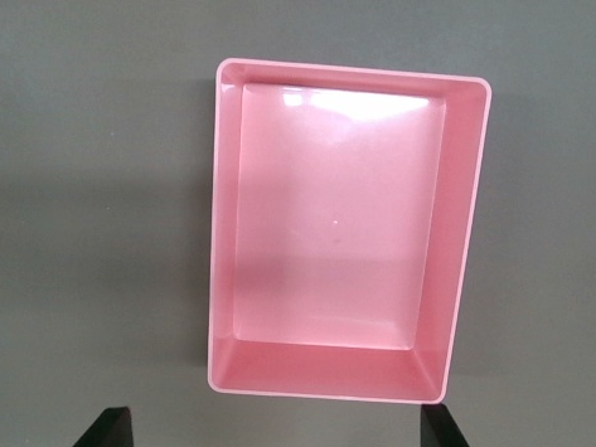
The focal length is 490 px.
The camera is separated from the surface at (x=154, y=237) by 56 cm.
The surface at (x=308, y=319) is at a depth of 58 cm.
The surface at (x=275, y=349) is at a depth of 57 cm.
Measured point to point, the surface at (x=131, y=141) and the surface at (x=154, y=237) are 11 cm apart.
